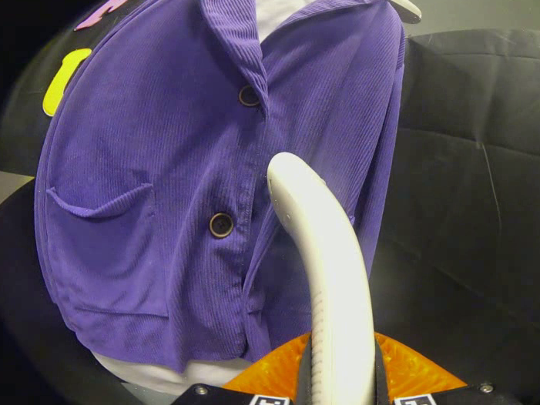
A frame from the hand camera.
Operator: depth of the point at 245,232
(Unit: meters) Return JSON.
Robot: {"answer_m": 0.224}
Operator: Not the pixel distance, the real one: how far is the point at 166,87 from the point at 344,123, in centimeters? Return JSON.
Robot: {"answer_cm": 17.2}
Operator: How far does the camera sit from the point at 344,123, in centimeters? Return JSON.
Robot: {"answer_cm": 22.6}
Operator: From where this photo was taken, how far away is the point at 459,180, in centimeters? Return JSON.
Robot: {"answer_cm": 50.3}
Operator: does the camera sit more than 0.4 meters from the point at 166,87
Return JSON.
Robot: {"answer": false}
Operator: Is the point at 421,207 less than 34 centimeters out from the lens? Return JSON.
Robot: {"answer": false}
